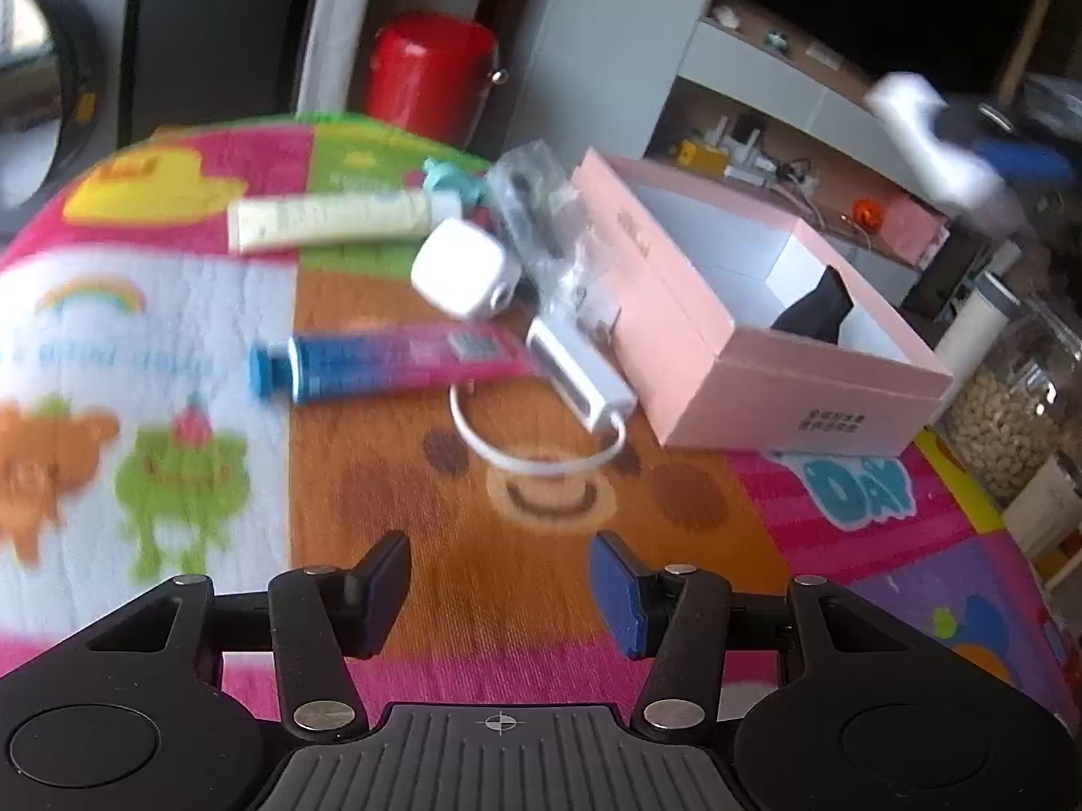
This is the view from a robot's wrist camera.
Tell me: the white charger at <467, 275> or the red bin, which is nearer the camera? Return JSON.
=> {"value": "white charger"}
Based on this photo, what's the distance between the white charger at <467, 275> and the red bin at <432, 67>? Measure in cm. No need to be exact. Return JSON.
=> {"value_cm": 95}
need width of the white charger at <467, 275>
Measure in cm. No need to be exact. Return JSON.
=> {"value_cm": 5}
